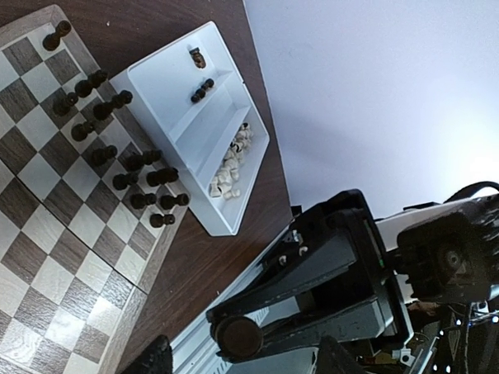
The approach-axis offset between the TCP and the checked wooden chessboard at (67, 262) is 9.5 cm.
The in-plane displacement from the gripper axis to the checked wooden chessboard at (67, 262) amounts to 14.9 cm left and 3.6 cm down.
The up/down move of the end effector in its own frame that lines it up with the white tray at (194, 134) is 1.8 cm up.
